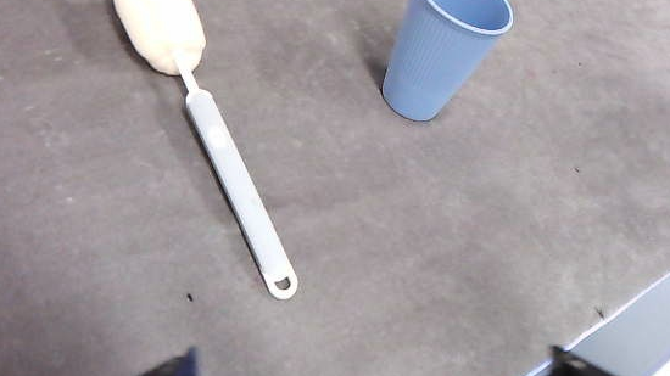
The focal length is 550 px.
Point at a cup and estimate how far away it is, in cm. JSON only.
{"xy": [444, 41], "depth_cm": 42.2}
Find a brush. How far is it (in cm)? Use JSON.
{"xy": [212, 133], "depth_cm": 38.3}
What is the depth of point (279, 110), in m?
0.443
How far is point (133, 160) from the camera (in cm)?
36.9
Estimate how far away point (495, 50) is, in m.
0.605
